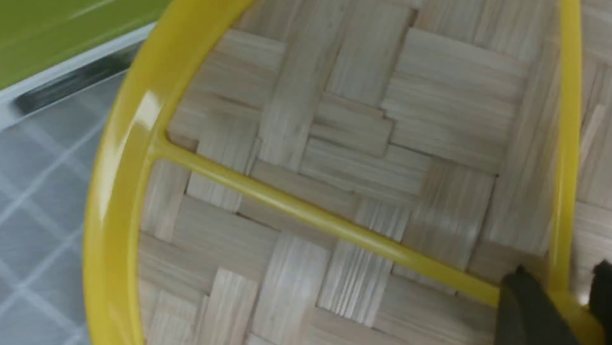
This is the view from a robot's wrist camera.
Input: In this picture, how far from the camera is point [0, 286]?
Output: That's 41.4 centimeters.
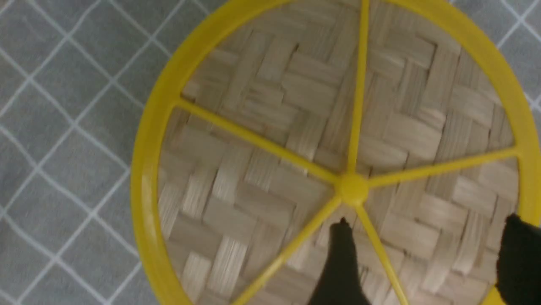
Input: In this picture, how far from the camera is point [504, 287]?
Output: That's 10.6 centimeters.
